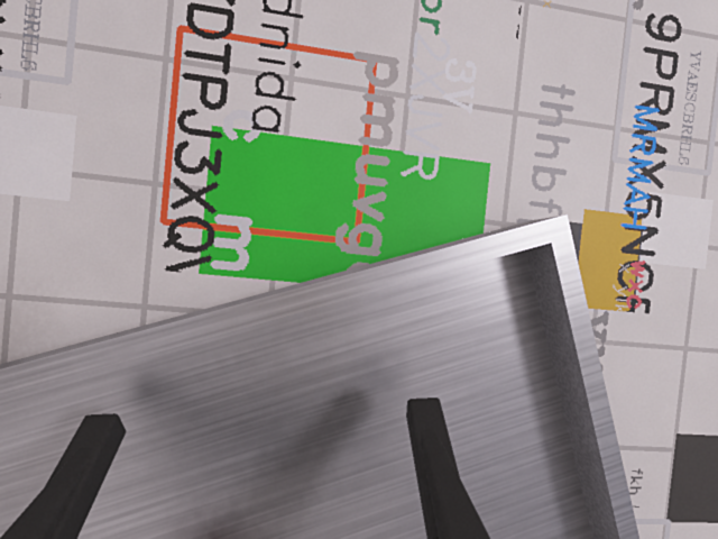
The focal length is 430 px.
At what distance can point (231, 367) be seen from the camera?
14.7 cm

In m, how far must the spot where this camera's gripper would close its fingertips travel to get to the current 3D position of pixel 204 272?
0.053

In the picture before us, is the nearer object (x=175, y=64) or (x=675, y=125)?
(x=175, y=64)

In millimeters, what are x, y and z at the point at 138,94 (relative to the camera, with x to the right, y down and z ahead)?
(-73, -57, 143)

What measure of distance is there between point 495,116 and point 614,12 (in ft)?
0.205

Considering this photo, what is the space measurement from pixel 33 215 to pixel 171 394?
7.3 cm

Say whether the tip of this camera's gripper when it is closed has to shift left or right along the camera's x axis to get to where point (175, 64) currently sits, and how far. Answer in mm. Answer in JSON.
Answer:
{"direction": "left", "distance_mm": 34}

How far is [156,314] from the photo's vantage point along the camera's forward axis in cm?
14.6

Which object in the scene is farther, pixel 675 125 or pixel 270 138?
pixel 675 125

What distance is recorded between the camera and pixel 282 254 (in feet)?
0.495

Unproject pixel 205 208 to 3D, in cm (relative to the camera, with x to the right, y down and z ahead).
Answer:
(-5.2, -2.1, 14.7)

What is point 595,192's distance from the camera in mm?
166

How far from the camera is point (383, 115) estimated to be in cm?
15.4

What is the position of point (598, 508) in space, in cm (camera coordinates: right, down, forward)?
(8.7, 8.7, 15.8)

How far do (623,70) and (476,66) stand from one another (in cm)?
5.9

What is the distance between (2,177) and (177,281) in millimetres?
62

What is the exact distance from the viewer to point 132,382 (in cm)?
14.3

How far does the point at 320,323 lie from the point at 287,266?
2.3cm

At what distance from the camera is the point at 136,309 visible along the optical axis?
0.475 ft

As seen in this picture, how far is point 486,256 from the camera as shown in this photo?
13.9cm

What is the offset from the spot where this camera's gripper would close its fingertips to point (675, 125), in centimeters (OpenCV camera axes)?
(15.2, -10.0, 4.2)

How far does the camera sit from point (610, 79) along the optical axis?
16.5cm

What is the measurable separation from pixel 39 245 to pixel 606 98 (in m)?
0.208
